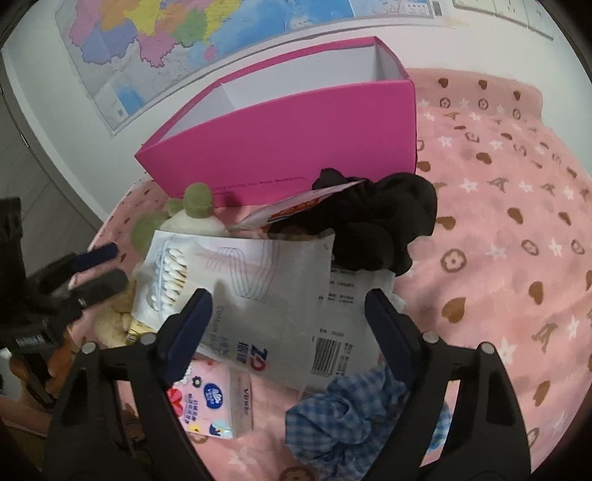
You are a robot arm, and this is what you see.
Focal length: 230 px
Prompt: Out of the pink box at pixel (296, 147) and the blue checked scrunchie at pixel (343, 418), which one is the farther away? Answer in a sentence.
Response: Between the pink box at pixel (296, 147) and the blue checked scrunchie at pixel (343, 418), the object deeper in the scene is the pink box.

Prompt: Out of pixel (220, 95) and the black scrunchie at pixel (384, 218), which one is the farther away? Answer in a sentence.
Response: Between pixel (220, 95) and the black scrunchie at pixel (384, 218), the object deeper in the scene is pixel (220, 95).

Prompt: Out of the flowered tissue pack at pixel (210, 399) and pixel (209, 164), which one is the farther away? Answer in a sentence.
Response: Between the flowered tissue pack at pixel (210, 399) and pixel (209, 164), the object deeper in the scene is pixel (209, 164).

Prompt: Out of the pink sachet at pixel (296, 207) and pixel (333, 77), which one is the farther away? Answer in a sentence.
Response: Between the pink sachet at pixel (296, 207) and pixel (333, 77), the object deeper in the scene is pixel (333, 77).

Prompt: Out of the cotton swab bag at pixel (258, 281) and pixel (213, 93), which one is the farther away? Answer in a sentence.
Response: Between the cotton swab bag at pixel (258, 281) and pixel (213, 93), the object deeper in the scene is pixel (213, 93).

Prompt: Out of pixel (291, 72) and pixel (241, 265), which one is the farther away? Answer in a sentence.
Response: Between pixel (291, 72) and pixel (241, 265), the object deeper in the scene is pixel (291, 72).

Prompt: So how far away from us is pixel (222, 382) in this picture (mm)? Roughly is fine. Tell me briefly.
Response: The depth of pixel (222, 382) is 110 mm.

